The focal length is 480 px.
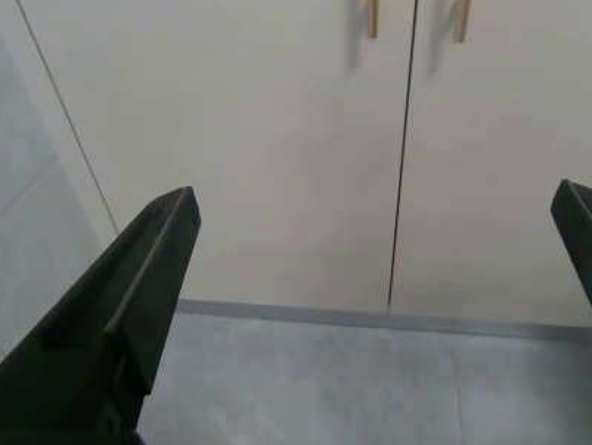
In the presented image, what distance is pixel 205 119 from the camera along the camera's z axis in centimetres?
56.9

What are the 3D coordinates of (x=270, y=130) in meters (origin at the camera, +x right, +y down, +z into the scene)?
(-0.028, -0.108, 0.566)

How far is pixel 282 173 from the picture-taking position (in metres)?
0.611

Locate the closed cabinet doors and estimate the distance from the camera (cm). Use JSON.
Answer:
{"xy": [397, 98], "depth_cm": 50.9}

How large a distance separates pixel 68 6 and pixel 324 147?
0.983 feet

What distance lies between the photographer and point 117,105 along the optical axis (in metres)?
0.576

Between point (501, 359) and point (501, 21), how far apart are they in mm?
620

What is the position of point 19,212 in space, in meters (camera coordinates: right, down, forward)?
(-0.319, -0.012, 0.586)

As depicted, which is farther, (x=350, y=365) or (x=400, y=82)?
(x=350, y=365)

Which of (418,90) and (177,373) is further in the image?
(177,373)

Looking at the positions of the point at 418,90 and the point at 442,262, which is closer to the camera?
the point at 418,90

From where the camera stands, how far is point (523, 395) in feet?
2.544

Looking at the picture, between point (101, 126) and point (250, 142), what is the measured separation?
0.182 metres

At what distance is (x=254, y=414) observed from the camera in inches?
31.90

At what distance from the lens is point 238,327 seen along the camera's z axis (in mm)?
952

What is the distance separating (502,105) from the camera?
49.2 centimetres

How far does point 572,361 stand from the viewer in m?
0.813

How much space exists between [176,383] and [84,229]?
32.6 centimetres
